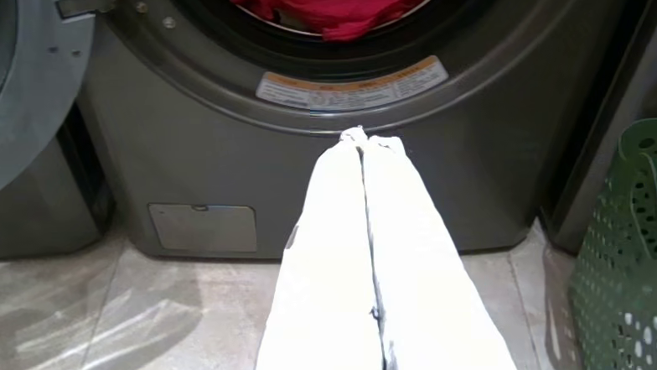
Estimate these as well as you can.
From where the picture was taken, point 114,283 is about 87.8 centimetres away.
Along the camera's viewing axis, point 194,189 is 78.2 centimetres out.
Between point 542,178 and point 540,97, the lens is nearest to point 540,97.
